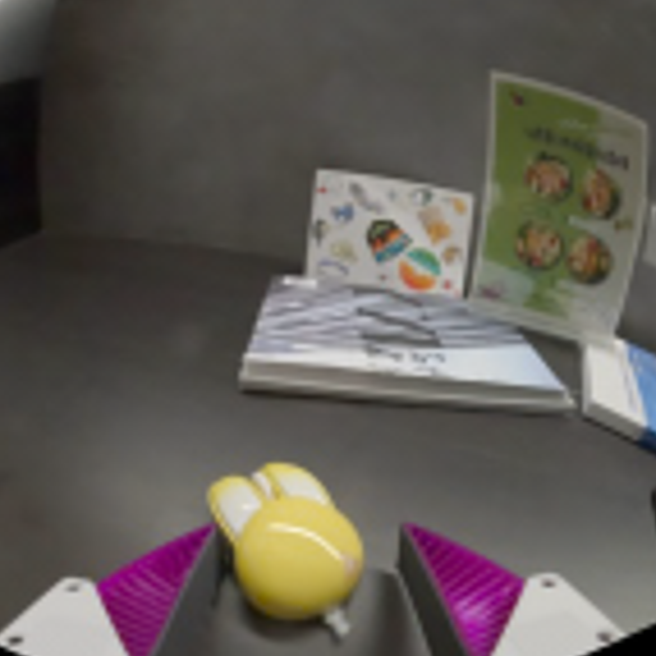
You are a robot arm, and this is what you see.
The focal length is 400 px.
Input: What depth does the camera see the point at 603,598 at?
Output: 15.7 centimetres
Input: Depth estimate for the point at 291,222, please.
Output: 60.4 centimetres
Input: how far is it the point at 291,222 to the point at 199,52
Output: 34.6 centimetres
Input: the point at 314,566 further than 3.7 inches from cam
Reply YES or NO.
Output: YES
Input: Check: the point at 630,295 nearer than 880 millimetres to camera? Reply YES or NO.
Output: YES
